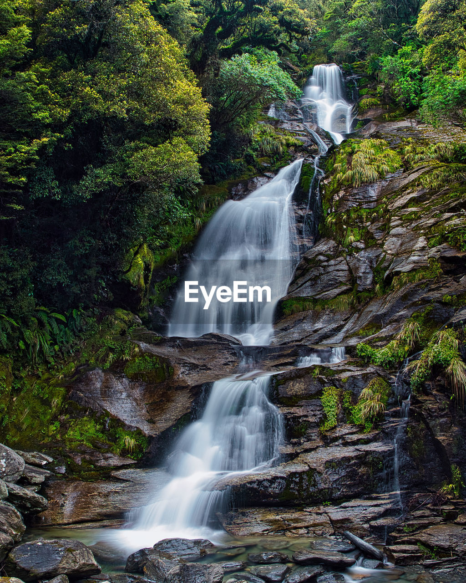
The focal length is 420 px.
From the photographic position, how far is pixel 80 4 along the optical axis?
12000mm

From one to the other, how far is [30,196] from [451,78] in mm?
14807

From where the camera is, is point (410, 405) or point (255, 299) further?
point (255, 299)

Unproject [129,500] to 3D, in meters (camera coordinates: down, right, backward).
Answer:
(4.35, -2.16, -8.73)

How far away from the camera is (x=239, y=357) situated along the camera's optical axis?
13.2m

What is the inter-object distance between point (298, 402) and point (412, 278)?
5.30m

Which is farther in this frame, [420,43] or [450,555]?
[420,43]

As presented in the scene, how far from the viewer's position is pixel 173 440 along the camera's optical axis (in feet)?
34.3

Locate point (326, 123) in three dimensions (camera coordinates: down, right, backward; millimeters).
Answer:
(-11106, 6207, -27703)

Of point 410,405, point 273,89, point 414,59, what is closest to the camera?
point 410,405

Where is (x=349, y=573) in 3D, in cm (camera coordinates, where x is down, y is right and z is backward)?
(438, 182, -653)

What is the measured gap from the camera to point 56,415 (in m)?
10.5

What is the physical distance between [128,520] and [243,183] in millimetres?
16908

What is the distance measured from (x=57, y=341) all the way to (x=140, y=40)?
950 centimetres

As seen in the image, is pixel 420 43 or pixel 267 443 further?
pixel 420 43

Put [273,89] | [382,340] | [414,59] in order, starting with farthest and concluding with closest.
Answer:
[414,59] → [273,89] → [382,340]

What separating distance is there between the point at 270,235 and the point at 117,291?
7.48 m

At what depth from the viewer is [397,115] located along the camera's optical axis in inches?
955

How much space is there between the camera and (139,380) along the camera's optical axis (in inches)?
460

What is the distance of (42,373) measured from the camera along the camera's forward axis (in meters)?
11.3

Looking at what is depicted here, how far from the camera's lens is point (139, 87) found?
42.5 feet

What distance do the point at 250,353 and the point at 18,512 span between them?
739 centimetres

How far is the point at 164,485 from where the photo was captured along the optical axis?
9.26 metres
